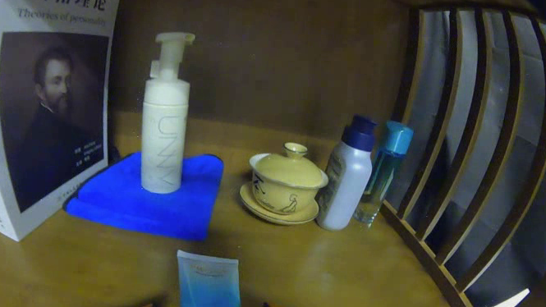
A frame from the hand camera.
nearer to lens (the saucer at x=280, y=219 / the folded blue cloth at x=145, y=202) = The folded blue cloth
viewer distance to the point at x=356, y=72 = 0.34 m
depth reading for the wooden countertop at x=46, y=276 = 0.12 m
